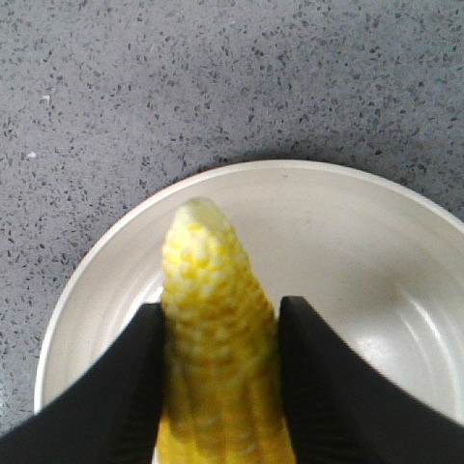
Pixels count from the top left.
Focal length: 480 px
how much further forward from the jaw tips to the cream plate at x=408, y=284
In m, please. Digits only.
0.062
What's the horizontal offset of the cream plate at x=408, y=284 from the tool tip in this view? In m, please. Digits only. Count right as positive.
0.075
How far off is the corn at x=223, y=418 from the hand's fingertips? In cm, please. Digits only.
2.4
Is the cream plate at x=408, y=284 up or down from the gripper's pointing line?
down
